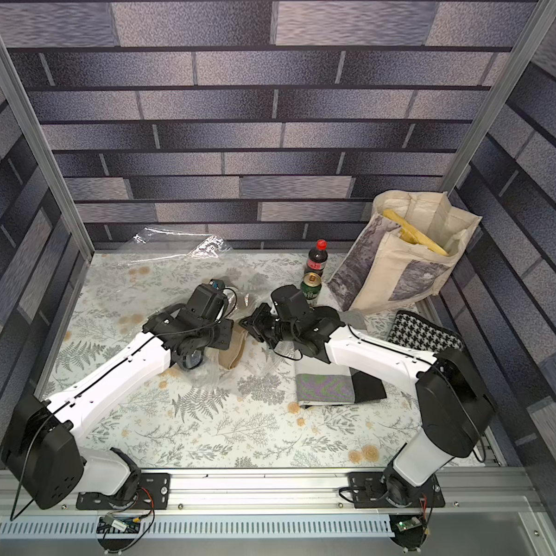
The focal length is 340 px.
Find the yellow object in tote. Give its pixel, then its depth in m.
(406, 231), 0.933 m
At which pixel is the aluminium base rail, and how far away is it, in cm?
(493, 514), 76.3 cm
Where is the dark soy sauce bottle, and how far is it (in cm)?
(317, 261), 107.7 cm
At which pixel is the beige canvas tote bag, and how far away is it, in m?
(413, 239), 0.920 m
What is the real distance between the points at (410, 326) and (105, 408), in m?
0.86
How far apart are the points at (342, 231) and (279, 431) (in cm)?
72.9
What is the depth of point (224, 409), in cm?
87.4
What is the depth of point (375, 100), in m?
0.88
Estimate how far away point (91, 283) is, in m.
1.14
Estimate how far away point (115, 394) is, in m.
0.48
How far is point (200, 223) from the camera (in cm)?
118.1
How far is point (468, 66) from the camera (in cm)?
81.1
